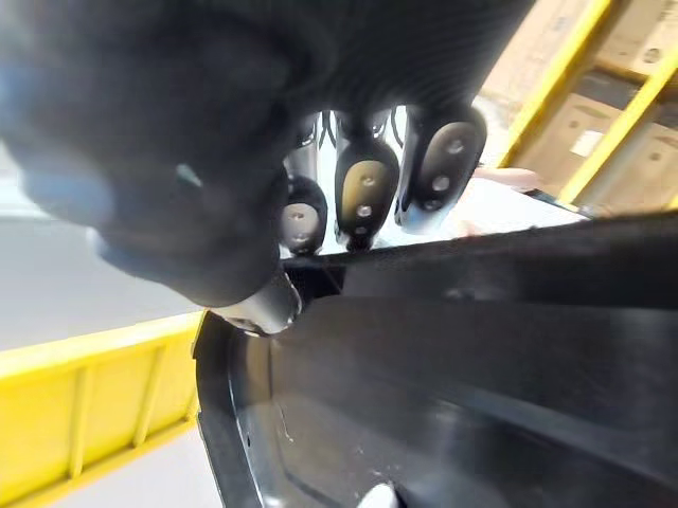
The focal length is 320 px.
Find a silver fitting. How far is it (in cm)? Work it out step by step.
Position in the image: (271, 309)
Endpoints: (236, 325), (296, 290)
Apparent span = sqrt((296 - 236)^2 + (325 - 290)^2) = 69 px
True span: about 2.2 cm
Distance = focal length * true span / apparent span = 320 * 2.2 / 69 = 10.2 cm
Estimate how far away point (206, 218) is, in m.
0.06
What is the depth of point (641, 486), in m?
0.07
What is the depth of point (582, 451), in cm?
8.3
